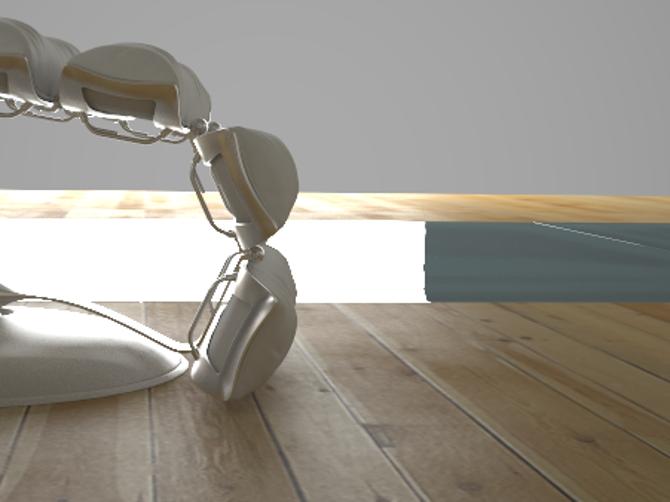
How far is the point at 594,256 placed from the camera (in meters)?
3.45

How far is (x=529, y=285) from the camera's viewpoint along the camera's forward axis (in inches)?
106

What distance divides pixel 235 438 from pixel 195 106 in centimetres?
50

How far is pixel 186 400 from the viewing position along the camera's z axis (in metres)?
1.46

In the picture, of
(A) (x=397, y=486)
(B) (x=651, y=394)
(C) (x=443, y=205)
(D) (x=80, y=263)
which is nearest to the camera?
(A) (x=397, y=486)

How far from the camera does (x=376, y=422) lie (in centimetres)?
137

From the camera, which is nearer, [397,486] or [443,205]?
[397,486]

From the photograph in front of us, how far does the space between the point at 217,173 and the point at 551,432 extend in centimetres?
44

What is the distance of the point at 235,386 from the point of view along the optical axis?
4.54ft

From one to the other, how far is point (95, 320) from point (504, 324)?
2.36ft

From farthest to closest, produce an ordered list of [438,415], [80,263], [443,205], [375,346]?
1. [443,205]
2. [80,263]
3. [375,346]
4. [438,415]

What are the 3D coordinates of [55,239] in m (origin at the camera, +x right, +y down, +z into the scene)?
(-0.79, -0.03, 3.69)

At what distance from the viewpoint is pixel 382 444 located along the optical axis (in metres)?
1.27

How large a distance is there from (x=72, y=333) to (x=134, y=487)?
0.52m

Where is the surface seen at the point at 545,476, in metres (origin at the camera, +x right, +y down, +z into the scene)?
(0.18, 0.19, 1.17)

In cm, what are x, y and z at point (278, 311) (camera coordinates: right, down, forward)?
(-6, 6, 139)

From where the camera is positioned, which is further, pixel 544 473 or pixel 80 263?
pixel 80 263

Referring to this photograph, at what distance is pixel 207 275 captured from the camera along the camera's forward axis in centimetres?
279

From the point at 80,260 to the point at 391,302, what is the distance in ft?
3.22

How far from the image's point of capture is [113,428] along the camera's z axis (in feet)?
4.31

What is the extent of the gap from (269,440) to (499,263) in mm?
1972

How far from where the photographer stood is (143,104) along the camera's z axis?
1.38 metres

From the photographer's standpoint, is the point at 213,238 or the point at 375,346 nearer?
the point at 375,346
